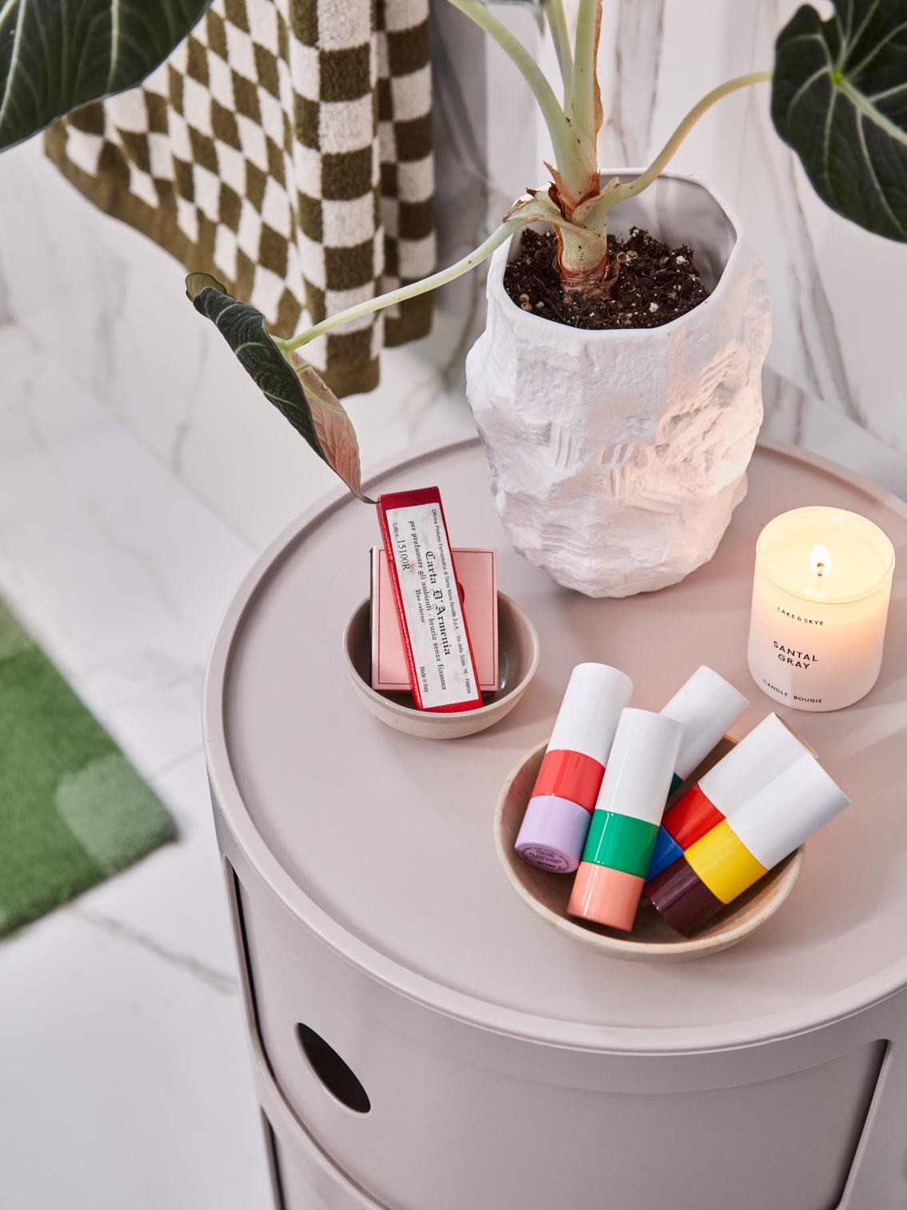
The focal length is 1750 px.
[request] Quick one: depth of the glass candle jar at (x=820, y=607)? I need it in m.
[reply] 0.743 m
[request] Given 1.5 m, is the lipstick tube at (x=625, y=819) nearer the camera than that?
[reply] yes
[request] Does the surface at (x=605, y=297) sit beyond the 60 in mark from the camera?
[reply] no
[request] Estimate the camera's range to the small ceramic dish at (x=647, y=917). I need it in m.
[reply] 0.721 m
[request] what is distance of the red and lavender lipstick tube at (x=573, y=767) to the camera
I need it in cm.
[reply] 70.9 cm
